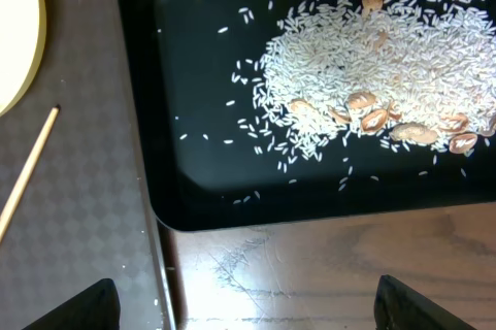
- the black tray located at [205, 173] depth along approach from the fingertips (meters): 0.17
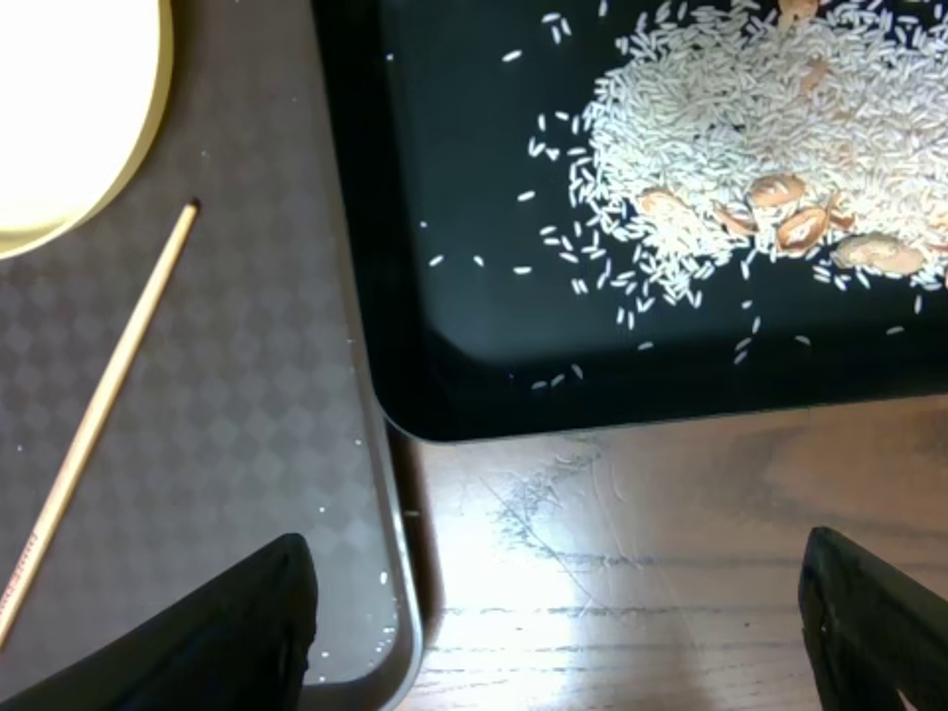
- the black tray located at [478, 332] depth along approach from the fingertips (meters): 0.17
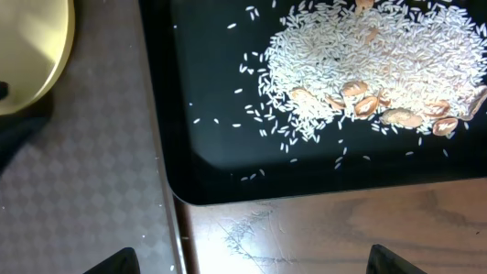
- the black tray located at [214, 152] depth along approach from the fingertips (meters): 0.17
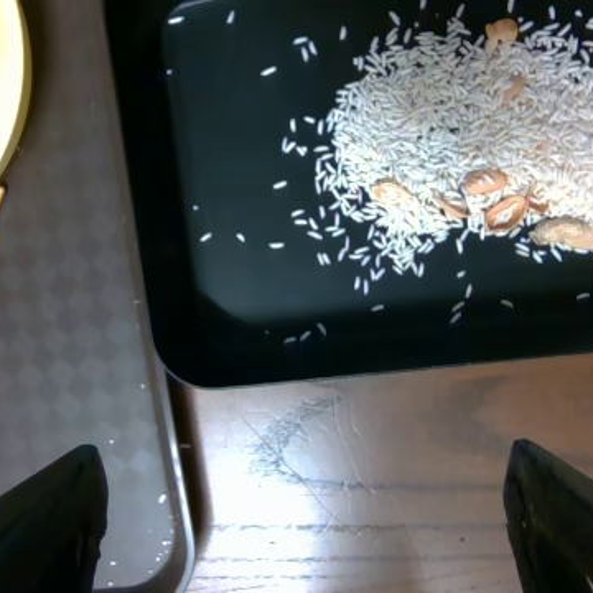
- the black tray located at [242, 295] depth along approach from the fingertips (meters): 0.17
